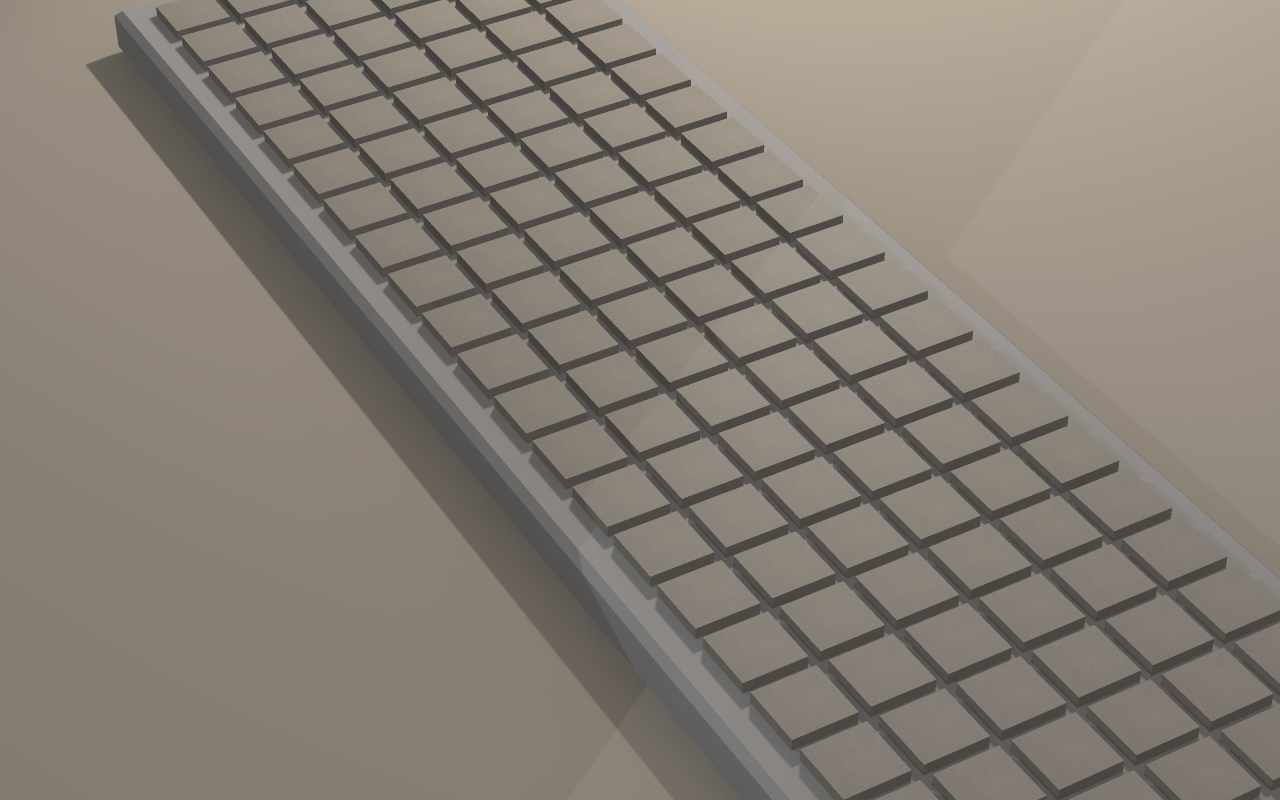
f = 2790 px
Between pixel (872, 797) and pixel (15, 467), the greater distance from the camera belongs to pixel (15, 467).
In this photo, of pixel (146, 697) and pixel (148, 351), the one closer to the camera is pixel (146, 697).
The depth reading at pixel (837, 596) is 59.3cm.
